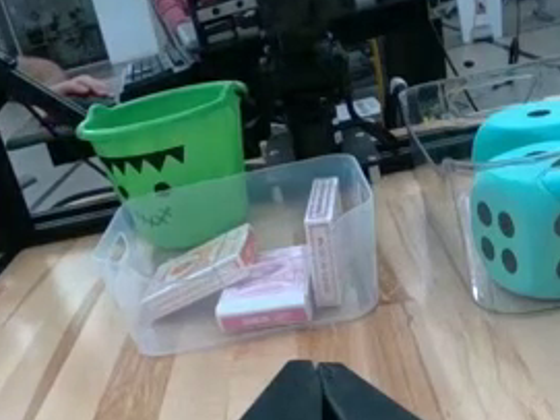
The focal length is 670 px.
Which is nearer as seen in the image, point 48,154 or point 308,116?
point 308,116

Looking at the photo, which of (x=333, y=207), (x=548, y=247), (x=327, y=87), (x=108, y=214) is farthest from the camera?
(x=108, y=214)

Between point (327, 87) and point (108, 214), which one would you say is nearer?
point (327, 87)

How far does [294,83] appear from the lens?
699mm

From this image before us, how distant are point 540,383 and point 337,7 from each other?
0.328 metres

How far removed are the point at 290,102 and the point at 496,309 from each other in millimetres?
362

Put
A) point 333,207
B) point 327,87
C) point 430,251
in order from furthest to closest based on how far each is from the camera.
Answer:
point 327,87
point 430,251
point 333,207

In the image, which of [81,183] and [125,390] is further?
[81,183]

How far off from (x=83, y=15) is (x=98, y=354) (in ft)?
14.120

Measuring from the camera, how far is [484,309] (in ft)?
1.479

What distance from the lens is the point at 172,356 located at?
0.473 m

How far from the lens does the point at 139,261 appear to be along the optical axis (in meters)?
0.550

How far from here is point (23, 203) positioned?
0.782m

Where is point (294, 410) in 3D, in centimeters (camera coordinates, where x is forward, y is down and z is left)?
(8.2, 2.5, -0.2)

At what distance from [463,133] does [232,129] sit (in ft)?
0.980

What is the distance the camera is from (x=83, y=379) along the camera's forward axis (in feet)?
1.530

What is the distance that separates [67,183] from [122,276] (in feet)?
1.838

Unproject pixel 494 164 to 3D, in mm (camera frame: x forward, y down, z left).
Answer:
(438, -28, -136)

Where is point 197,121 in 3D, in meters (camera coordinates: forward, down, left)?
(0.606, -0.078, 0.074)

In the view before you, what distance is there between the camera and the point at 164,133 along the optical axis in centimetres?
59.8

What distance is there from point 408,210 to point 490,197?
200 millimetres

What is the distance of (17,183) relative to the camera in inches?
30.58

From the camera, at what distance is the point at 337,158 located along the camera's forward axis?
55.1cm
